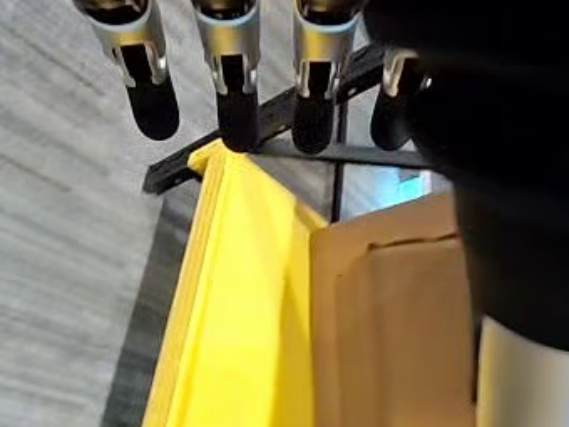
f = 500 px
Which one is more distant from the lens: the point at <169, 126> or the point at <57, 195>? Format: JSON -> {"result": "point at <57, 195>"}
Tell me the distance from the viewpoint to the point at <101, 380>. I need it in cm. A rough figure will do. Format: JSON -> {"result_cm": 59}
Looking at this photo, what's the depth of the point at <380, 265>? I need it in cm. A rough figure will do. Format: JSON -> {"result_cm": 64}
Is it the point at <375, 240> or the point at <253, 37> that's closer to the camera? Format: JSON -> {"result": "point at <253, 37>"}
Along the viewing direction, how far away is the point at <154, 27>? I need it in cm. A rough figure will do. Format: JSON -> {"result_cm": 15}
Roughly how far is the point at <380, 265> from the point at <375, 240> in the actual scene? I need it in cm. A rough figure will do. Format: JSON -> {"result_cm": 4}
